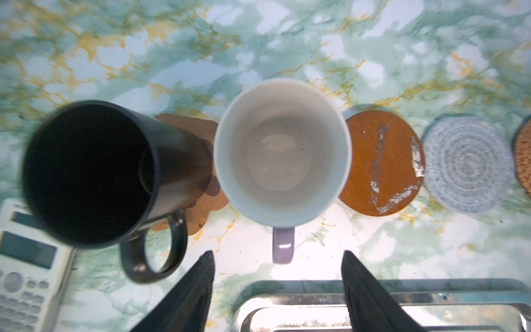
Q: Please say distance from gripper finger tip until the lavender mug @ (283,149).
A: The Euclidean distance from the gripper fingertips to the lavender mug @ (283,149) is 4.9 inches.
Q: Is the gripper lined up with the paw-shaped coaster @ (187,123) to within 2 inches? Answer yes or no.
A: no
Q: tcp to the paw-shaped coaster @ (187,123) along the approach axis, how far
A: To be level with the paw-shaped coaster @ (187,123), the gripper must still advance 5.5 inches.
Q: From the hand camera, give the black mug @ (86,172)'s vertical offset from the gripper centerline.
A: Viewed through the wrist-mounted camera, the black mug @ (86,172) is displaced vertically from the gripper's boresight by 0.6 inches up.
Q: How close are the fingertips to the bare brown coaster @ (382,164), distance-wise?
A: The straight-line distance between the gripper tips and the bare brown coaster @ (382,164) is 6.5 inches.
Q: For alignment with the black mug @ (86,172), is a left correction of the hand required? Answer yes or no.
A: yes
Q: In the direction the fingers point, how far is the grey-blue woven coaster @ (466,164) ahead of the jaws?
A: Measured along the approach axis, the fingertips are short of the grey-blue woven coaster @ (466,164) by 4.7 inches.
Q: tcp to the black mug @ (86,172) along the approach axis, how far
A: In the pointing direction, the distance still to close between the jaws and the black mug @ (86,172) is 2.2 inches.
